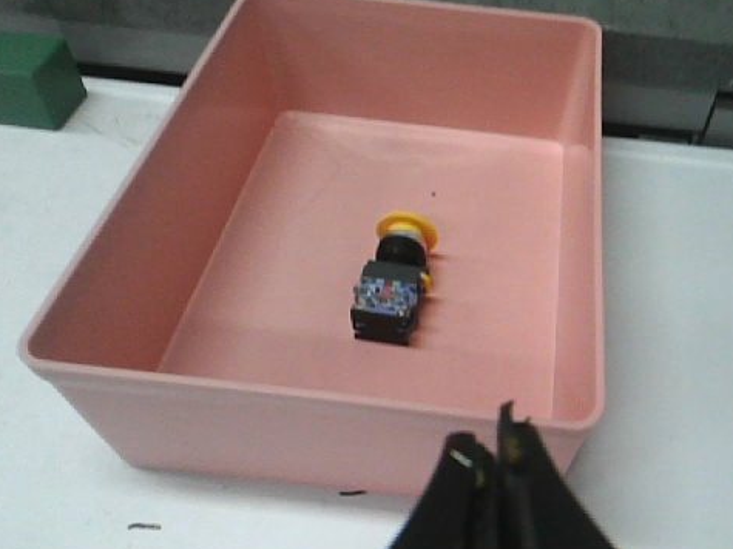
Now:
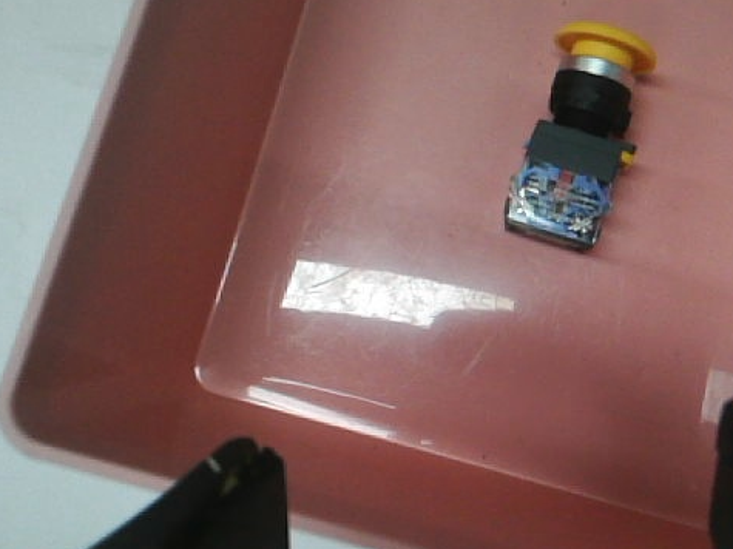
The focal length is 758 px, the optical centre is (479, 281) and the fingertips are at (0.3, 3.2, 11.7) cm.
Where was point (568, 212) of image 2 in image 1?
[391, 302]
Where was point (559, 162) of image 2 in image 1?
[382, 276]
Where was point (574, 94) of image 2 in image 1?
[390, 246]
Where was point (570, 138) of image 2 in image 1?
[388, 265]
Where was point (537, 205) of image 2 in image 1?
[371, 302]
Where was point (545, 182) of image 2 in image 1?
[374, 289]
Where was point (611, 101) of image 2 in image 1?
[412, 248]
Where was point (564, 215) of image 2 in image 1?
[388, 303]
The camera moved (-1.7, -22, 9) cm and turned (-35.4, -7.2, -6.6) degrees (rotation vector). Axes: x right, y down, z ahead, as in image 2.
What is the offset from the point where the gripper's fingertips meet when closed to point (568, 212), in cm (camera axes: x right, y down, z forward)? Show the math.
Match in image 1: (391, 302)
Lens distortion: small
Without the rotation = (391, 302) rotated by (35.4, 7.2, 6.6) degrees = (511, -232)
Disparity in y = -232 - 212 = -444 px
Pixels from centre = -232 - 281 = -513 px
Depth = (focal length × move down - pixels from centre × move ahead) / disparity = (758 × (-22) - (-513) × 9) / (-444) = (-16676 - (-4617)) / (-444) = -12059 / (-444) = 27.2 cm
Right of the camera = (x - centre x) × depth / focal length = (568 - 479) × 27.2 / 758 = 3.2 cm
Down from the camera = (y - centre y) × depth / focal length = (212 - 281) × 27.2 / 758 = -2.5 cm
Offset = (right, down, depth) - fingertips = (3.2, -2.5, 27.2) - (0.3, 3.2, 11.7) = (2.9, -5.7, 15.5) cm
Between the fingers? no
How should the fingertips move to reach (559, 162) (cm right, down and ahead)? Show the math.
Match in image 1: (382, 276)
Lens distortion: small
Without the rotation = (382, 276) rotated by (35.4, 7.2, 6.6) degrees = (503, -271)
Disparity in y = -271 - 162 = -433 px
Pixels from centre = -271 - 281 = -552 px
Depth = (focal length × move down - pixels from centre × move ahead) / disparity = (758 × (-22) - (-552) × 9) / (-433) = (-16676 - (-4968)) / (-433) = -11708 / (-433) = 27.0 cm
Right of the camera = (x - centre x) × depth / focal length = (559 - 479) × 27.0 / 758 = 2.8 cm
Down from the camera = (y - centre y) × depth / focal length = (162 - 281) × 27.0 / 758 = -4.2 cm
Offset = (right, down, depth) - fingertips = (2.8, -4.2, 27.0) - (0.3, 3.2, 11.7) = (2.5, -7.4, 15.3) cm
Between the fingers? no
